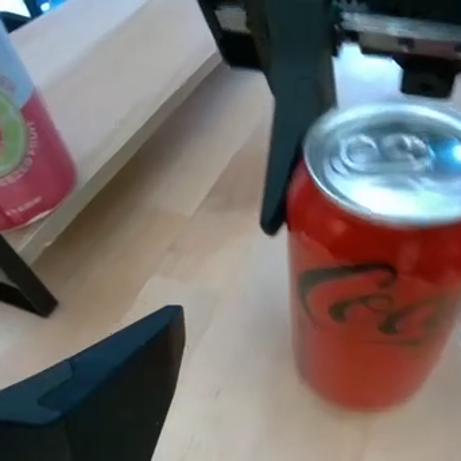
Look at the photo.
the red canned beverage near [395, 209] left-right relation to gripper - right
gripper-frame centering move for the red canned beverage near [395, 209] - right: 18 millimetres and up: 28 millimetres
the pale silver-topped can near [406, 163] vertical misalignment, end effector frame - up: 37 millimetres
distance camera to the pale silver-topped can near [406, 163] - 116 millimetres
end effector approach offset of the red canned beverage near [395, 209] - 6 millimetres
